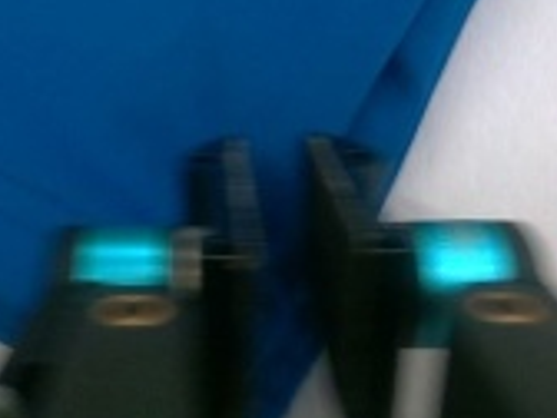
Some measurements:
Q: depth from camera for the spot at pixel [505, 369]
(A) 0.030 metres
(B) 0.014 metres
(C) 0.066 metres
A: C
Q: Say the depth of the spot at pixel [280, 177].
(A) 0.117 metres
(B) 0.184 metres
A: A
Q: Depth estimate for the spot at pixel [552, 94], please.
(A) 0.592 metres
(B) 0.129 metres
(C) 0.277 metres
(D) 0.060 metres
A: B
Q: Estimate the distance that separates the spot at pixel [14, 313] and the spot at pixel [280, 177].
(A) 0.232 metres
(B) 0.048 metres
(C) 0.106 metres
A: B
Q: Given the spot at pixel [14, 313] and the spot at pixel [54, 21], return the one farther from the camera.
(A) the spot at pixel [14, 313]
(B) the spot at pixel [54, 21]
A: B
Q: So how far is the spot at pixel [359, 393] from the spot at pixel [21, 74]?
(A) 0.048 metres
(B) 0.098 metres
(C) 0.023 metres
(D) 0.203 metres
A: B
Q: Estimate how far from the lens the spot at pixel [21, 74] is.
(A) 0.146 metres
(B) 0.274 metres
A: A
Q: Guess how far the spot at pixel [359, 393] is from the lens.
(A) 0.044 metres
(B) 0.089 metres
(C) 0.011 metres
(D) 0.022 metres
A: B
